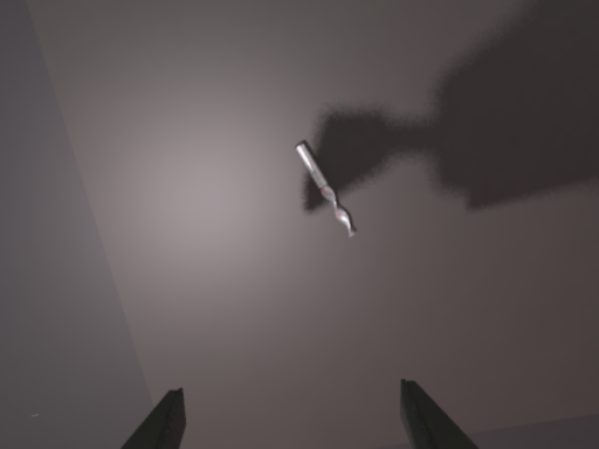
At what distance from the camera does pixel (135, 367) appear, in centimeters? 33.1 cm
Which is closer: pixel (349, 374), pixel (590, 9)? pixel (590, 9)
How far away from the viewer does pixel (522, 119) sit, in centimeters? 28.3 cm
Quick check: how far is pixel (135, 367) from pixel (177, 57), in centimeters? 20.1 cm
Pixel (413, 291) closer than 60 cm to the lens? (yes/no) yes
Which of pixel (177, 57) and pixel (39, 413) is the camera farther from? pixel (39, 413)
